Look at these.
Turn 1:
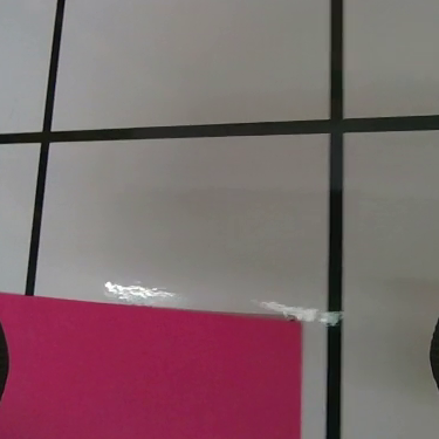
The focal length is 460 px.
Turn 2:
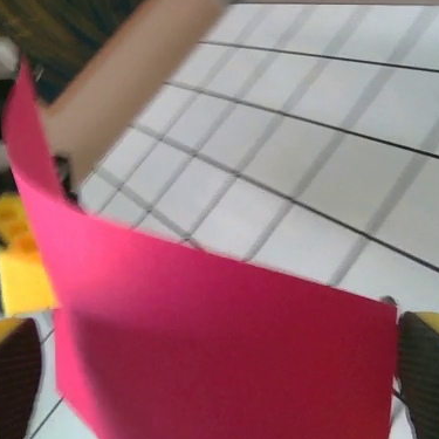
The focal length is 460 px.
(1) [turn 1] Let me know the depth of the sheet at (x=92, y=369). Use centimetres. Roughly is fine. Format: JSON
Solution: {"estimate_cm": 14}
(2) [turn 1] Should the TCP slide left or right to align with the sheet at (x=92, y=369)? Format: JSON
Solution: {"estimate": "left"}
